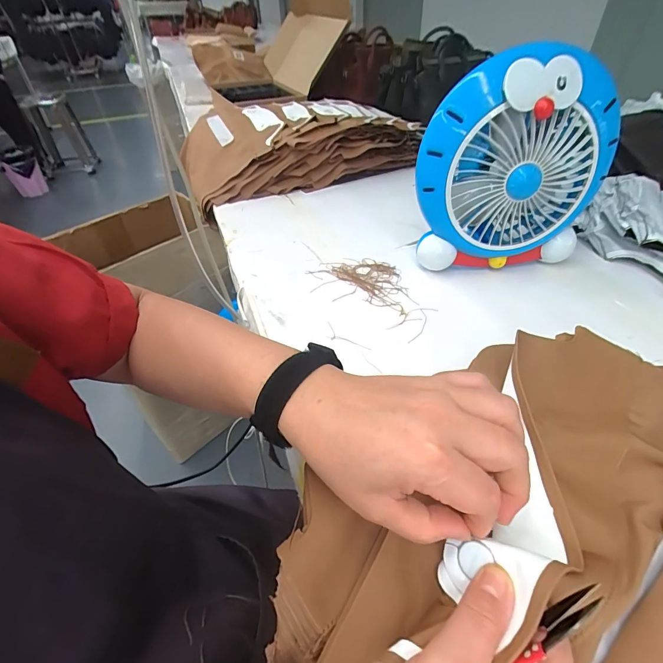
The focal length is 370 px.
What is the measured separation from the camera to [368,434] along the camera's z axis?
0.650ft

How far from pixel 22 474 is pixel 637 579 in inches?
13.28

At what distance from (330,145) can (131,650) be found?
2.907ft

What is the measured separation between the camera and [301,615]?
232 mm

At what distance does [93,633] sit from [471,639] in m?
0.19

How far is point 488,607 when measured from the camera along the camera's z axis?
187mm

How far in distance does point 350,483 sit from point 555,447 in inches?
6.62

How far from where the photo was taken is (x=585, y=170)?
475 millimetres

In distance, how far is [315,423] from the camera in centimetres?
21.5

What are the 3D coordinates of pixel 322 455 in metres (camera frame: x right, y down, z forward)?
(-0.005, 0.070, 0.211)

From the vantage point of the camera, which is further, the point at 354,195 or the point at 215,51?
the point at 215,51

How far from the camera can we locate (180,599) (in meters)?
0.27

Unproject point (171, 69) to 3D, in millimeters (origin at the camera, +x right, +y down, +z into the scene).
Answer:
(-838, -1369, 1955)

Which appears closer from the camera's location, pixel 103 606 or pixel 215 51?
pixel 103 606

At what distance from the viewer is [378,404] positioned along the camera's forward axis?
0.21 m

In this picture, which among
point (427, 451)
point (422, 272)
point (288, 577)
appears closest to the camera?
point (427, 451)

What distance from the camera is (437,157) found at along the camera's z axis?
0.45 metres

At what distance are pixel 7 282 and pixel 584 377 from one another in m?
0.42

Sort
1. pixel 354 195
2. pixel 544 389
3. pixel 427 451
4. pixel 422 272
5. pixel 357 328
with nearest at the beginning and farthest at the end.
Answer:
1. pixel 427 451
2. pixel 544 389
3. pixel 357 328
4. pixel 422 272
5. pixel 354 195

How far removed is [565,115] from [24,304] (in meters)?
0.55

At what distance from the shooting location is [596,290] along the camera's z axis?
1.834 feet

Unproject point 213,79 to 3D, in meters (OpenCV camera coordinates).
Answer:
(-0.465, -0.997, 1.476)

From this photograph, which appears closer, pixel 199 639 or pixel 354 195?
pixel 199 639
